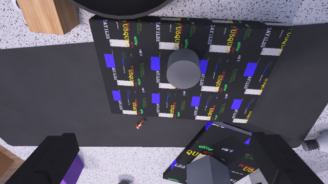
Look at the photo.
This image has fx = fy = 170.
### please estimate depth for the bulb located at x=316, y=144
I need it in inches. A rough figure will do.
about 10 inches

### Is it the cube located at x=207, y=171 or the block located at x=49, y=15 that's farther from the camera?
the cube

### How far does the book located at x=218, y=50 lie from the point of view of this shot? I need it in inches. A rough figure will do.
about 7 inches

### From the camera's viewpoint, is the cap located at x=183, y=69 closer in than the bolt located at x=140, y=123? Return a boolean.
true

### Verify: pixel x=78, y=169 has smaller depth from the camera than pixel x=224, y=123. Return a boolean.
false

